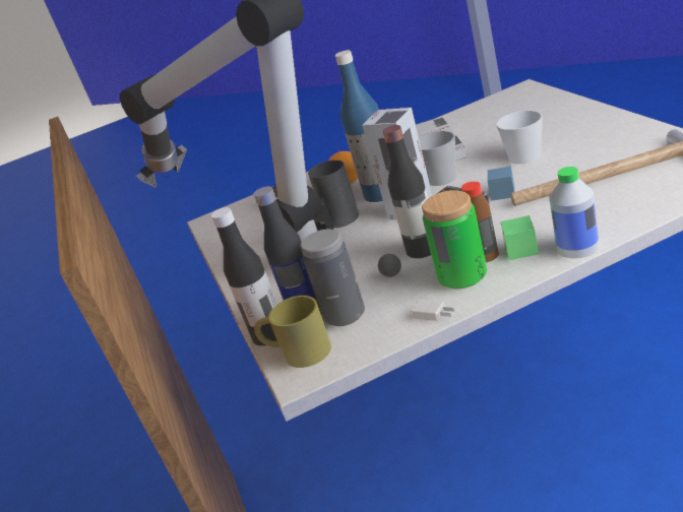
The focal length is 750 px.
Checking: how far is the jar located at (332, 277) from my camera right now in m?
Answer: 1.13 m
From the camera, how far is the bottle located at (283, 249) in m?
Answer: 1.15 m
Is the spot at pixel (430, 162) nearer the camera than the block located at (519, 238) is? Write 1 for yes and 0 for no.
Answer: 0
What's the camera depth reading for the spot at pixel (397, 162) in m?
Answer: 1.21 m
